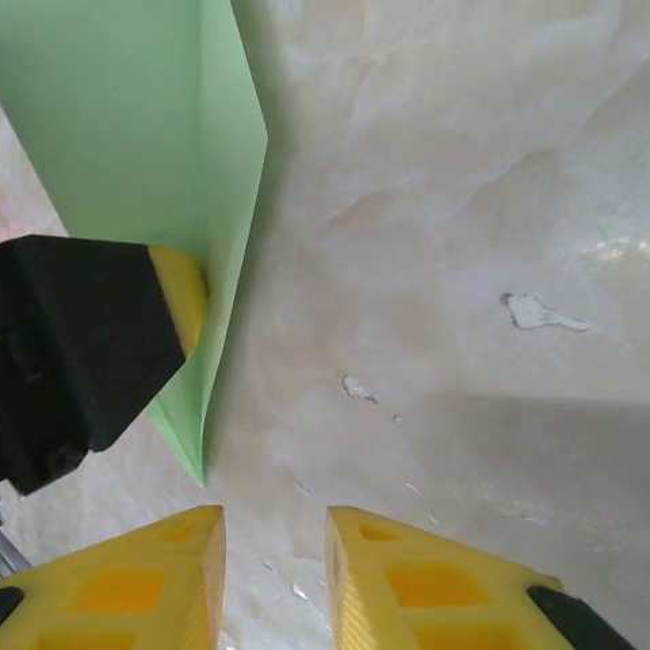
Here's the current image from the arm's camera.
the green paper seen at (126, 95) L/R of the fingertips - Left
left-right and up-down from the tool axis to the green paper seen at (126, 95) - 5.0 centimetres left, 6.6 centimetres up
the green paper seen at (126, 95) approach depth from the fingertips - 13.0 centimetres
